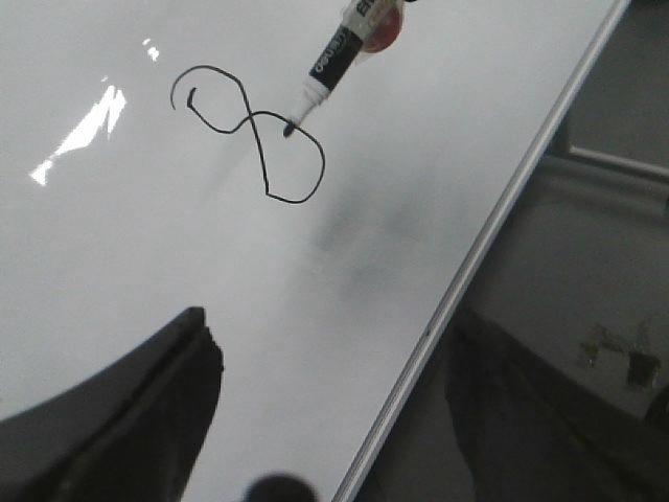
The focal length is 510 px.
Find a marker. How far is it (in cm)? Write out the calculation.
Location: (338, 54)
Opposite edges: (321, 54), (344, 71)
Size in pixels = sqrt((344 - 321)**2 + (71 - 54)**2) = 29 px
Actual size ~ 1.4 cm
Distance = focal length * actual size / size in pixels = 510 * 1.4 / 29 = 24.6 cm
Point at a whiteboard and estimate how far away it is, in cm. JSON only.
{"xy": [138, 217], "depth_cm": 33.4}
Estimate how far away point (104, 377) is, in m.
0.08
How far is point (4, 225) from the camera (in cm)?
29.8
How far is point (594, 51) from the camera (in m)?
0.54
